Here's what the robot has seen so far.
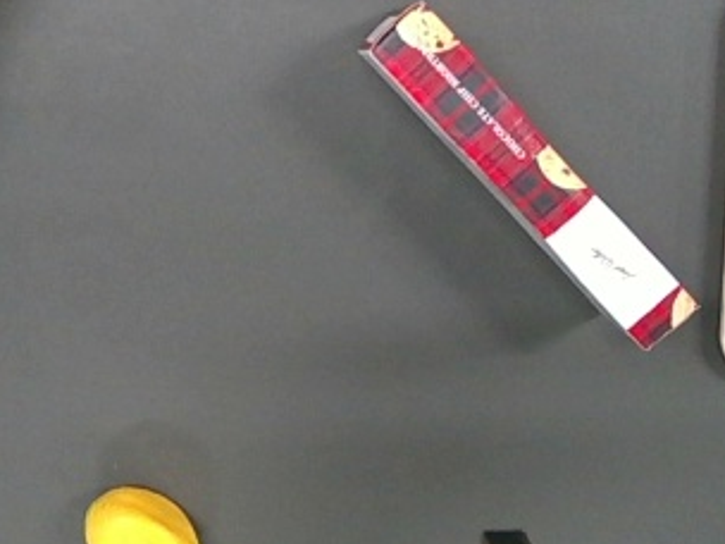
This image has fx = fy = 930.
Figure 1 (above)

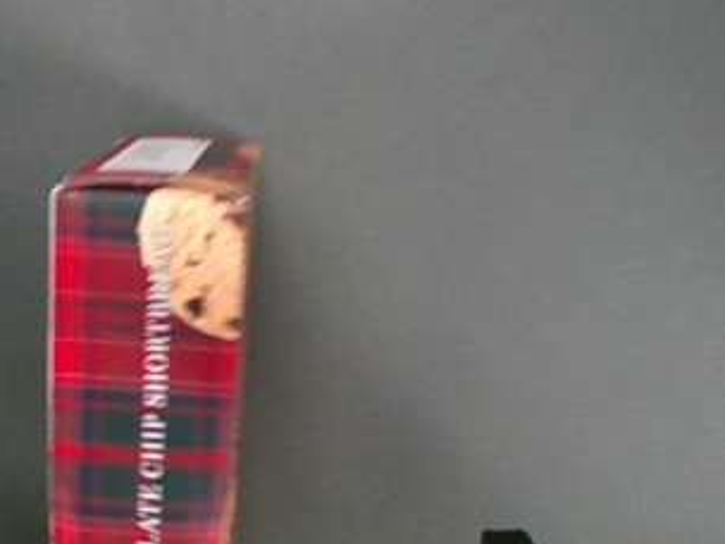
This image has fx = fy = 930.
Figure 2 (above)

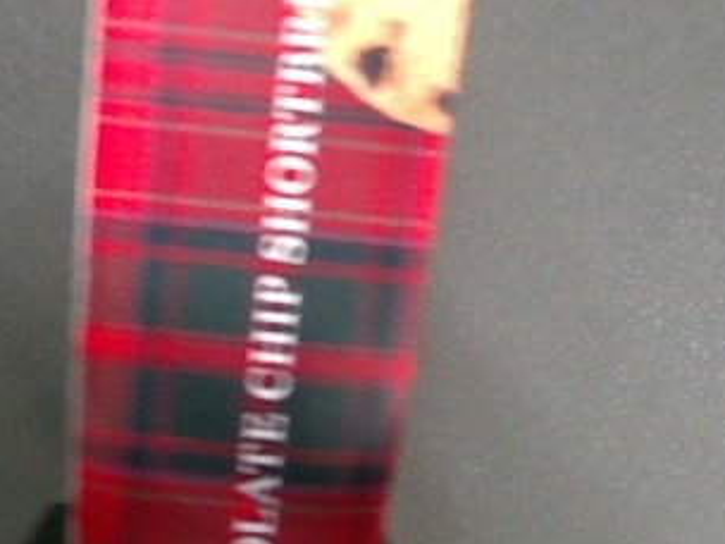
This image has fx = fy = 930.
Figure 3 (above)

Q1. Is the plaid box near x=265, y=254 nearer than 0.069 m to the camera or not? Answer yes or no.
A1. no

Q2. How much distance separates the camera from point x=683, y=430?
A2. 0.208 m

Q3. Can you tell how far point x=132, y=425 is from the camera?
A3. 0.111 m

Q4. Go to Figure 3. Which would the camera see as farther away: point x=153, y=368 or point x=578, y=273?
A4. point x=578, y=273

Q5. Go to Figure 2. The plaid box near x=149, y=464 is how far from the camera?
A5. 0.198 m

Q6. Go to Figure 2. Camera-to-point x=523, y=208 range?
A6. 0.298 m

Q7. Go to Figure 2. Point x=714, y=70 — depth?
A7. 0.294 m

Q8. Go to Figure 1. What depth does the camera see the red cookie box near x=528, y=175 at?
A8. 0.533 m

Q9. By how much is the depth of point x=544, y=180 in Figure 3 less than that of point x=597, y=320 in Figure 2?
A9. 0.121 m

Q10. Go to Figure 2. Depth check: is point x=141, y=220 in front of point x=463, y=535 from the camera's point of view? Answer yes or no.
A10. yes

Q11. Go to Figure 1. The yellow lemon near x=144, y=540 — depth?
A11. 0.597 m

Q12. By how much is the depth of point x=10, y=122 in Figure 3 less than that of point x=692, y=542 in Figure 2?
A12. 0.165 m

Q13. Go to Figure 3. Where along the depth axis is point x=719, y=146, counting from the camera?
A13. 0.193 m

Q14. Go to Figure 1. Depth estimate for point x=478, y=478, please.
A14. 0.646 m

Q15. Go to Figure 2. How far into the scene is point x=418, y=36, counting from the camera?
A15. 0.279 m

